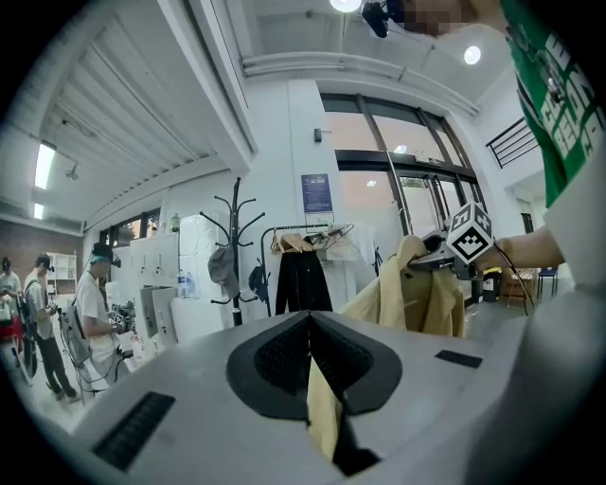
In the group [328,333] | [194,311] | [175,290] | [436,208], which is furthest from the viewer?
[436,208]

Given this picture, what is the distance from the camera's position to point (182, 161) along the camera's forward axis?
139.8cm

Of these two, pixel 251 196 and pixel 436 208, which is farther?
pixel 436 208

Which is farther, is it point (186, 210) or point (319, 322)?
point (186, 210)

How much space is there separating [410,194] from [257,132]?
2411 millimetres

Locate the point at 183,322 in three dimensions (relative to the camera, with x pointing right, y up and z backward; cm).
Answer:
(-94.5, -62.3, -81.9)

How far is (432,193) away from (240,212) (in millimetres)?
2851

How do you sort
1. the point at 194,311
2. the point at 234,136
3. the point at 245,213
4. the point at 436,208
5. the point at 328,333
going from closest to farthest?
the point at 328,333
the point at 194,311
the point at 234,136
the point at 245,213
the point at 436,208

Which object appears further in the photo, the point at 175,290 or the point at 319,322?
the point at 175,290

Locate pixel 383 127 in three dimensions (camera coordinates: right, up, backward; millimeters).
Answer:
(1424, 2114, -2018)

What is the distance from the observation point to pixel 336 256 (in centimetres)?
130.8

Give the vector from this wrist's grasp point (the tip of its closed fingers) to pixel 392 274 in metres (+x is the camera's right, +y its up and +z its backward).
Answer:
(0.148, -0.004, -0.120)

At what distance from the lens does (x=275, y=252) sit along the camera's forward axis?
1348 millimetres

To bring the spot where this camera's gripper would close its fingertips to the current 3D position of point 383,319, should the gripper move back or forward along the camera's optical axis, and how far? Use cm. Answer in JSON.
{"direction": "forward", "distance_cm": 8.9}

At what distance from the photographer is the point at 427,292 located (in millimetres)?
261

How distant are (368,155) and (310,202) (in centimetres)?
129.4

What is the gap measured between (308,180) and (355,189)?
2.502 ft

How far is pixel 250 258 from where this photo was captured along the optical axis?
1383mm

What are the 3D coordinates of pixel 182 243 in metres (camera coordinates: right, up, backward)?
(-1.054, -0.015, -1.004)

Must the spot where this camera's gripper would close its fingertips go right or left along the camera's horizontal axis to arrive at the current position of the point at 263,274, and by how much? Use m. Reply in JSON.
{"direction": "left", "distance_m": 0.349}

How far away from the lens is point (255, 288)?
1.031 meters

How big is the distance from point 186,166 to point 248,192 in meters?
1.077

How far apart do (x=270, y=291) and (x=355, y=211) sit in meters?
1.410

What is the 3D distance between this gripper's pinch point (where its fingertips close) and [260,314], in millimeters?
1432

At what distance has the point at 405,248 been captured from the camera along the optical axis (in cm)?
27.1

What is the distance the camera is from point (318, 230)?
4.583 ft

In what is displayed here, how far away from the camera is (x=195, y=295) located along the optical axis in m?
0.942
